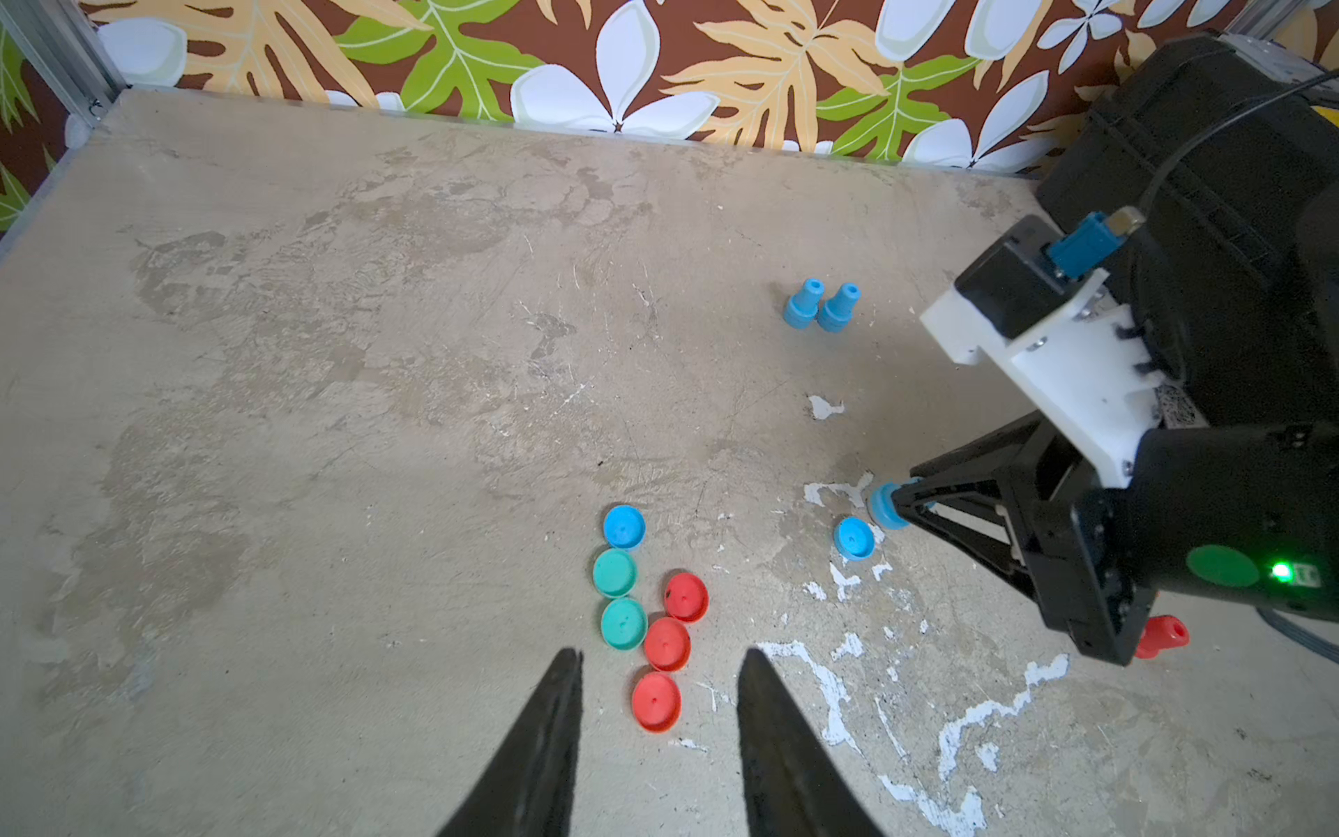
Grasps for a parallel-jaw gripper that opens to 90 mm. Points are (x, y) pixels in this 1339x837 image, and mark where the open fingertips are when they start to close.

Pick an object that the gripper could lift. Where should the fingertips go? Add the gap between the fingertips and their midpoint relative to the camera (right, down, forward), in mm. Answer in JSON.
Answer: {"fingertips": [[782, 284], [811, 344]], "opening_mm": 65, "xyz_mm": [117, -80, 411]}

